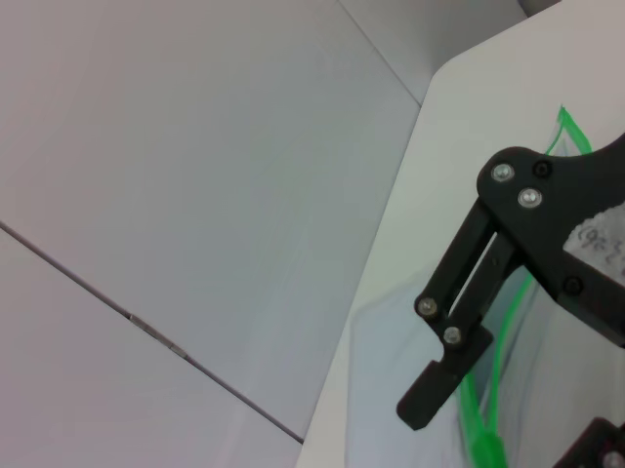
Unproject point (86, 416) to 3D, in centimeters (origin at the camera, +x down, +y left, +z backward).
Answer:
(10.2, 12.4, -33.8)

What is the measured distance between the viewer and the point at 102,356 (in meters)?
0.35

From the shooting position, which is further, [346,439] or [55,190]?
[346,439]

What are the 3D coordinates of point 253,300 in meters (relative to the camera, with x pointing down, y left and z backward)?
(0.048, 0.039, -0.443)

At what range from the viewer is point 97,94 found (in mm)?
387

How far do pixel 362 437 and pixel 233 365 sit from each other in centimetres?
10.1

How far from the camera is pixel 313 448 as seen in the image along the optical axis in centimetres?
43.6

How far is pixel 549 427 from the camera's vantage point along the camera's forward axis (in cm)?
31.4

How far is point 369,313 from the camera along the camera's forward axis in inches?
19.60

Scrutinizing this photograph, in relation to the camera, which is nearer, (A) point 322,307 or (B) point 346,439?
(B) point 346,439

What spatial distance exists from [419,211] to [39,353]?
1.130 feet

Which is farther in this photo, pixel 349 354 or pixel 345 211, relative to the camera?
pixel 345 211

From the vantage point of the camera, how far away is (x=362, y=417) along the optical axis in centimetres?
42.2

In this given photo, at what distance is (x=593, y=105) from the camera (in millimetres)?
466

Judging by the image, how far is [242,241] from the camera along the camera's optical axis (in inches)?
17.64

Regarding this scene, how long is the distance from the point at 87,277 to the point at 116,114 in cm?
11.2

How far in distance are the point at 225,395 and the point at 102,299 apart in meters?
0.11

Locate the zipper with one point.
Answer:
[503, 332]

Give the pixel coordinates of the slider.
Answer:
(485,451)
